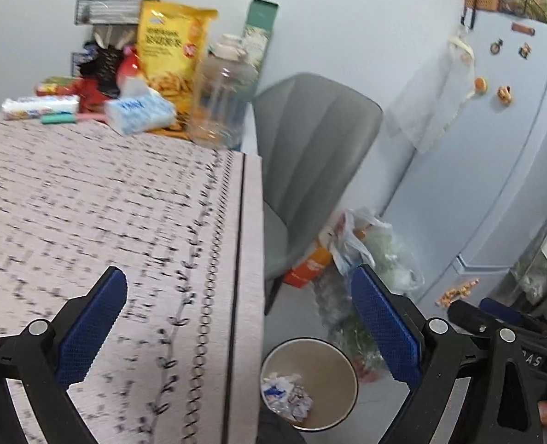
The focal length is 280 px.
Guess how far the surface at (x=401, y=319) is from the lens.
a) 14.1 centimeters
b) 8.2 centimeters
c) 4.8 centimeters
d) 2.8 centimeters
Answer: b
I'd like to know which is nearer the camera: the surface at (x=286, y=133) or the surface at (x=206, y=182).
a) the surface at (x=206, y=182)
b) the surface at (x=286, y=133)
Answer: a
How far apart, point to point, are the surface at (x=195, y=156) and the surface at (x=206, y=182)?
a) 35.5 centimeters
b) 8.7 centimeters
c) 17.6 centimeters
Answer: b
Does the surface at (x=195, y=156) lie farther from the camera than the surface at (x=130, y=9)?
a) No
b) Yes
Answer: a
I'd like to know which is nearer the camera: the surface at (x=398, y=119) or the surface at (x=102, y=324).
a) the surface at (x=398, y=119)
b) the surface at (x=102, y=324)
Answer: b
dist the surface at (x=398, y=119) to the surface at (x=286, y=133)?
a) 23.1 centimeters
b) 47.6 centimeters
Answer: b
